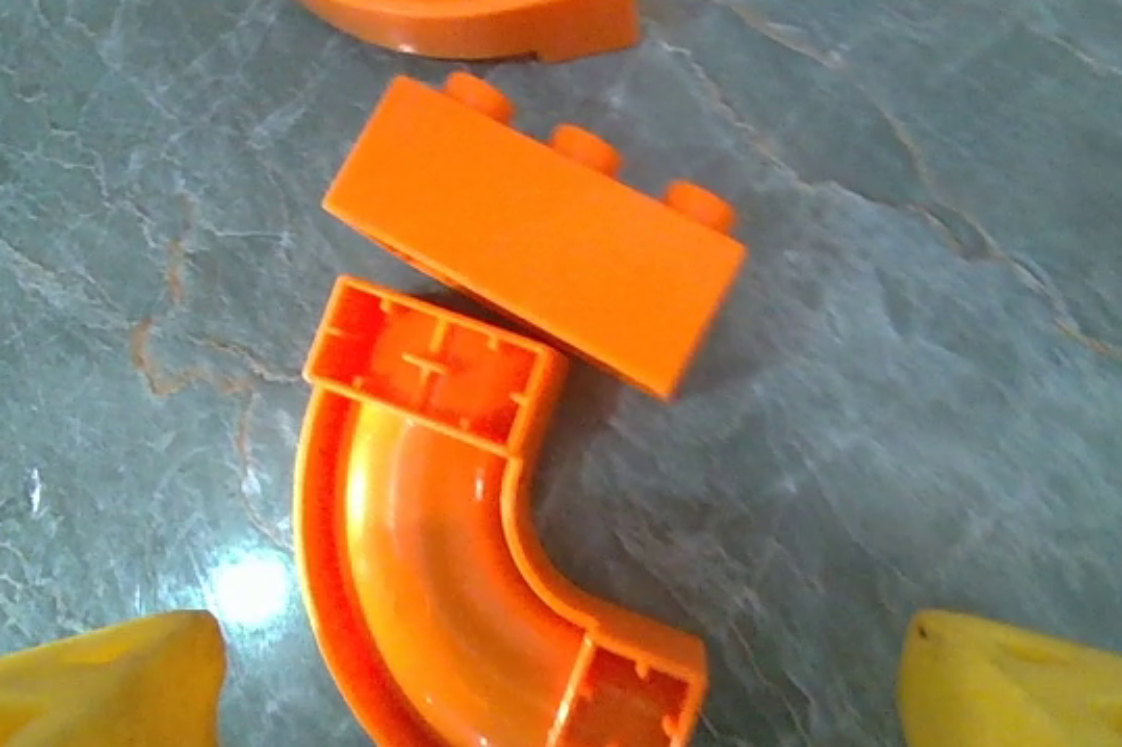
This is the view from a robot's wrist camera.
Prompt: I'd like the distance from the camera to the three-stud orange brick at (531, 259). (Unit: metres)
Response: about 0.095 metres

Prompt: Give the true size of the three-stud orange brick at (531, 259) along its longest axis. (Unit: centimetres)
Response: about 4.8 centimetres

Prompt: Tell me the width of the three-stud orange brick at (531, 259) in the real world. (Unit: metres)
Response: about 0.024 metres

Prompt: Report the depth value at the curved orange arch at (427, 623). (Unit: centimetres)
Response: about 10.9 centimetres

